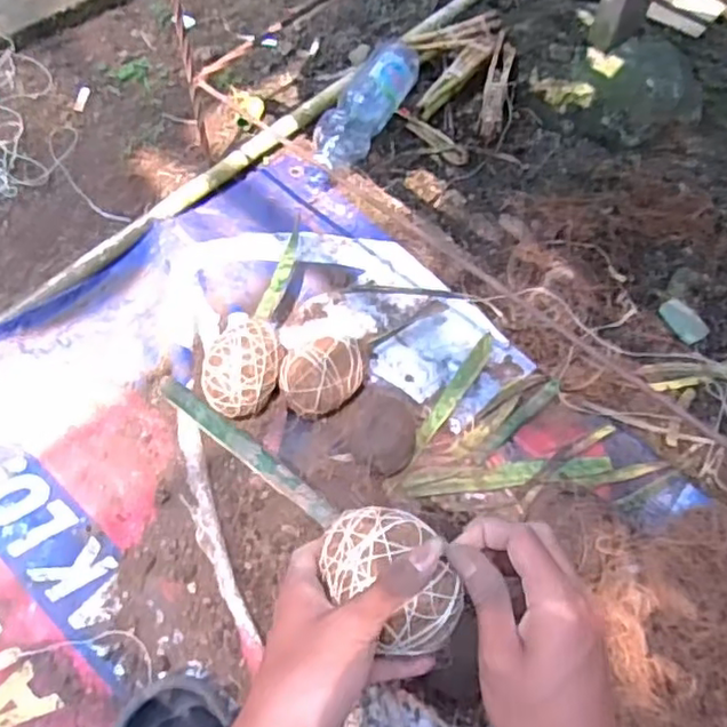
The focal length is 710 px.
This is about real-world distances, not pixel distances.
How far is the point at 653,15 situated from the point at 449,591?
3.399 feet

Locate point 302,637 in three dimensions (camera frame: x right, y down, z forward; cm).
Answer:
(-2.8, 12.5, 32.5)

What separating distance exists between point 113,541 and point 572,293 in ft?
1.75

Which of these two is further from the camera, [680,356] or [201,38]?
[201,38]

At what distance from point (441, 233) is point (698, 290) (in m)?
0.30

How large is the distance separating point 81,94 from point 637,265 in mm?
744

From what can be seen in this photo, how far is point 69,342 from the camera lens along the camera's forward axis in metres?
0.74

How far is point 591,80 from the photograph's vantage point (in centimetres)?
94.8

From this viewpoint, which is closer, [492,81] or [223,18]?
[492,81]

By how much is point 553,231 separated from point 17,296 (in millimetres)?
607

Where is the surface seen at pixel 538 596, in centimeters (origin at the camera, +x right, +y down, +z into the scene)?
(8.4, 11.1, 34.1)

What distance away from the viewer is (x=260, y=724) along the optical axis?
0.30 metres

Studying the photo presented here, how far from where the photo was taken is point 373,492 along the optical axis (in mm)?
625

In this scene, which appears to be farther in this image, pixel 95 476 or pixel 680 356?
pixel 680 356

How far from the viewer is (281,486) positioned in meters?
0.43

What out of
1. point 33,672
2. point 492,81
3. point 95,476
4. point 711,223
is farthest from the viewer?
point 492,81

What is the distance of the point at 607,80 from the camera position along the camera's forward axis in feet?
3.10

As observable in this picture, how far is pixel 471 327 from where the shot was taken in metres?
0.78

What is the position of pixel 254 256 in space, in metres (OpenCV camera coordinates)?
(-0.126, -0.123, 0.823)

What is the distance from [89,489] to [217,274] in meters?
0.27

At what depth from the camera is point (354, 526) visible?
0.39 m

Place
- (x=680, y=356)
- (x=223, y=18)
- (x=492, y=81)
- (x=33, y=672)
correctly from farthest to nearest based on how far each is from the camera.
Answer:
(x=223, y=18) → (x=492, y=81) → (x=680, y=356) → (x=33, y=672)

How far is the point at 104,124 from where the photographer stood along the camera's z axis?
0.92 metres
